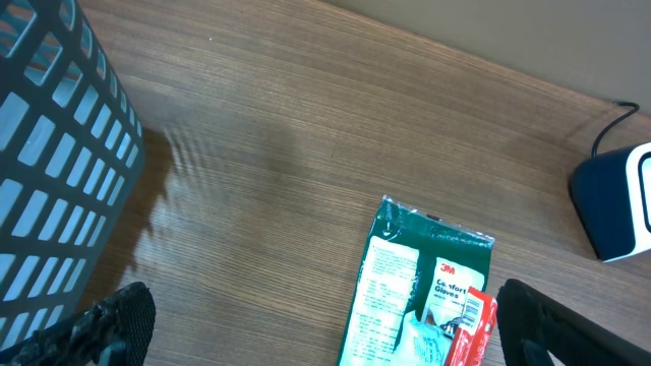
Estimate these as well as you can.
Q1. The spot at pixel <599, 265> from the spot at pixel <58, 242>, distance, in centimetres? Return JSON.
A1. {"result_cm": 53.1}

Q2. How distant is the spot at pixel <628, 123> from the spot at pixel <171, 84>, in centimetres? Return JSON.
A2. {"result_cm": 60.1}

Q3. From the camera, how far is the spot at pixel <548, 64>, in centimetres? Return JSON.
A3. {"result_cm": 43.2}

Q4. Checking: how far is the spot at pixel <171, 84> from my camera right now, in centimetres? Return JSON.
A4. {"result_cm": 37.3}

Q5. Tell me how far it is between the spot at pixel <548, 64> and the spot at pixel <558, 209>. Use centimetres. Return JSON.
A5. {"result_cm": 19.3}

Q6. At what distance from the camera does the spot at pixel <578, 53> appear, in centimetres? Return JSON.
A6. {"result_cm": 40.5}

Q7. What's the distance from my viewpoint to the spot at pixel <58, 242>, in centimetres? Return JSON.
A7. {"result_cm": 22.1}

